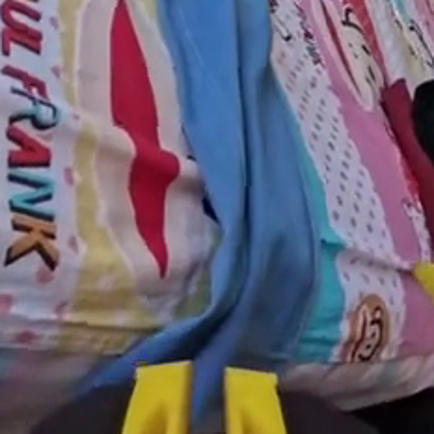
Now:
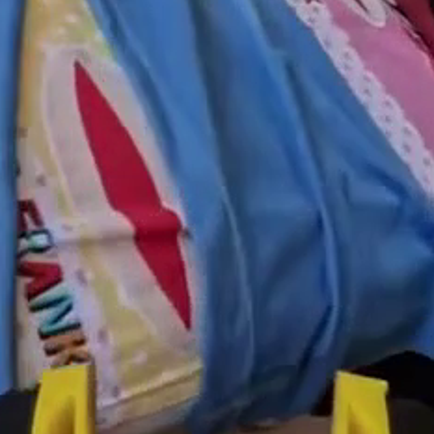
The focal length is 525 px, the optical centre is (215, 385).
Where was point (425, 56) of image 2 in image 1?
[397, 151]
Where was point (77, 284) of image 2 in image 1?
[62, 178]
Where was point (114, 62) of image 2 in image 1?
[153, 15]
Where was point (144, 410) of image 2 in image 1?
[81, 344]
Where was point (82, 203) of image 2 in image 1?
[90, 108]
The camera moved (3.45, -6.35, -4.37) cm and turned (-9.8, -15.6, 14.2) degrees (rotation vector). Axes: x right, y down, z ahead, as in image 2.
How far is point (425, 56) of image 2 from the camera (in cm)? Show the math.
Same point in image 1: (397, 151)
Lens distortion: too large to triangulate
Depth by eye: about 47.9 cm
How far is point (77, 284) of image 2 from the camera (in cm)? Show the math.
Same point in image 1: (62, 178)
Lens distortion: too large to triangulate
Depth by eye: about 25.5 cm
